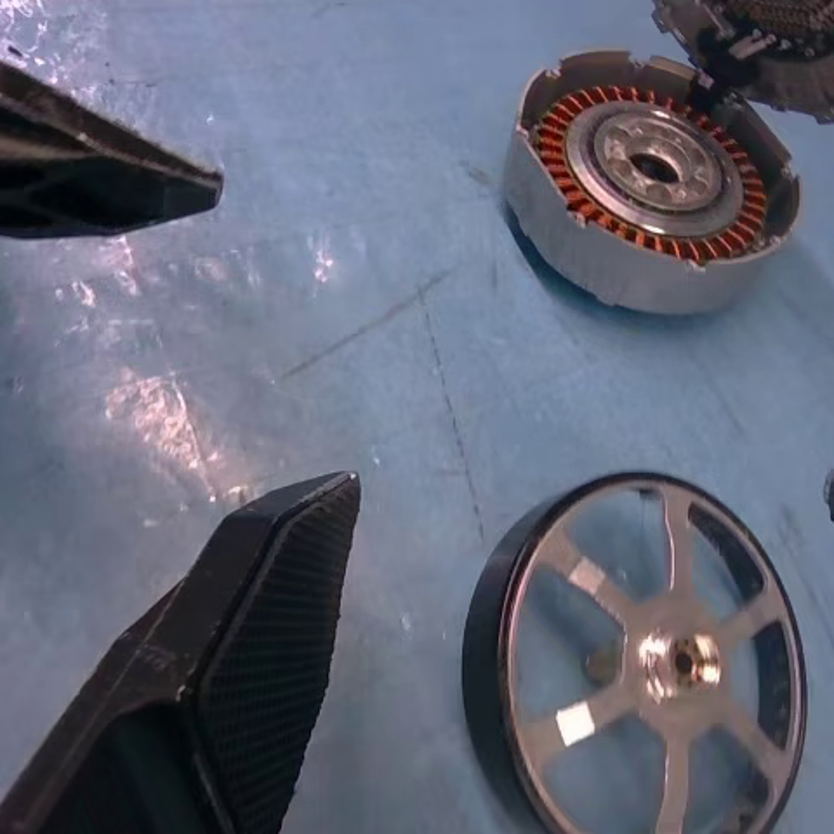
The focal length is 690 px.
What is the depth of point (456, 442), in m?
0.188
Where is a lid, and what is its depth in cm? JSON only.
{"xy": [824, 59], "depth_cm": 21.0}
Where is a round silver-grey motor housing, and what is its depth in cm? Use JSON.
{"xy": [657, 200], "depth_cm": 21.3}
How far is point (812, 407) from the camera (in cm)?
23.2
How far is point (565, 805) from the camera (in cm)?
15.2
